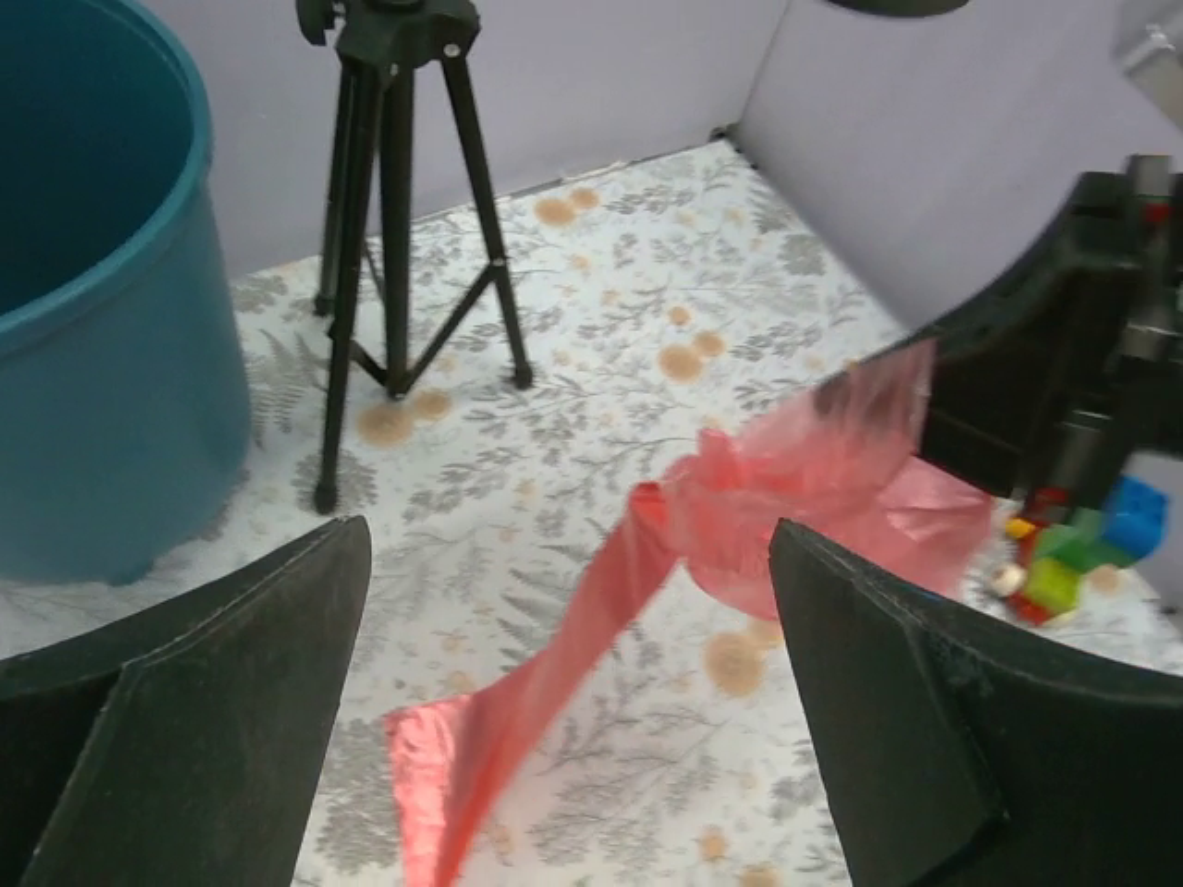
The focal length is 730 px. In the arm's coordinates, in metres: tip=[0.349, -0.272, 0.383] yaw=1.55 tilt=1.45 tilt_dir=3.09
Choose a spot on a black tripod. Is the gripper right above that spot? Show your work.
Black tripod: at (392, 37)
Spot straight below the gripper: (435, 785)
Offset right in the picture ≈ -0.069 m
Offset up in the picture ≈ 0.235 m
Picture right, in the arm's axes = (cos(yaw), sin(yaw)) = (cos(1.55), sin(1.55)) = (0.021, 1.000)
Picture up, in the arm's axes = (-sin(yaw), cos(yaw)) = (-1.000, 0.021)
Move = offset right × picture right + offset up × picture up = -0.069 × (0.021, 1.000) + 0.235 × (-1.000, 0.021) = (-0.236, -0.064) m
New position = tip + move = (0.349, -0.272) + (-0.236, -0.064) = (0.113, -0.336) m
Distance to move = √((-0.236)² + (-0.064)²) = 0.245 m
Lined up (within 0.02 m)? 0.245 ≥ 0.02, so no
